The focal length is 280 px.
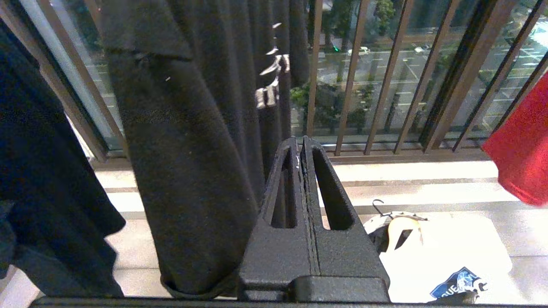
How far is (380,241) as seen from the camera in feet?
3.12
